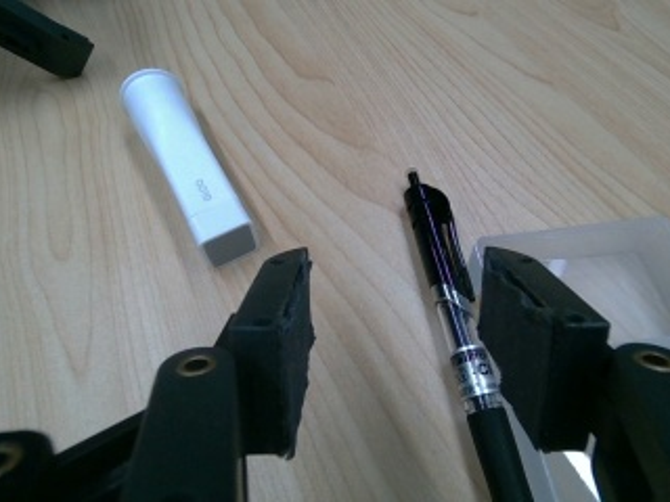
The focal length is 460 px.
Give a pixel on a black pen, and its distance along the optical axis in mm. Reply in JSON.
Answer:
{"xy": [438, 235], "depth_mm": 164}

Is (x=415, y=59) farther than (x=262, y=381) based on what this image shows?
Yes

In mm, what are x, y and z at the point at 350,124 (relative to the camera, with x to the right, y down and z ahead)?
(7, -58, 207)

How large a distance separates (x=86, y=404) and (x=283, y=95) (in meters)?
0.152

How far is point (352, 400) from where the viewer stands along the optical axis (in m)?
0.143

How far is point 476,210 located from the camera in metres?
0.180

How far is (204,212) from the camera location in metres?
0.159

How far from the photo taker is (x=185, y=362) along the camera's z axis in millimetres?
70

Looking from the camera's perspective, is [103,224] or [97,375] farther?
[103,224]

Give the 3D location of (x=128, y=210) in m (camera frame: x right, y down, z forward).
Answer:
(-0.082, -0.016, 0.186)

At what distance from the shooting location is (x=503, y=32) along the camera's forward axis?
0.239m

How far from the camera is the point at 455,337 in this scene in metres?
0.147

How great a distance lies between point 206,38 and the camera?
245 mm

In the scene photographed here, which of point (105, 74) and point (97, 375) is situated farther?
point (105, 74)

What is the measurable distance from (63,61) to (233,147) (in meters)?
0.093

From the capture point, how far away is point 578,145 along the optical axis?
0.642 feet

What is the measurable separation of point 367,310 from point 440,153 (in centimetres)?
8.1
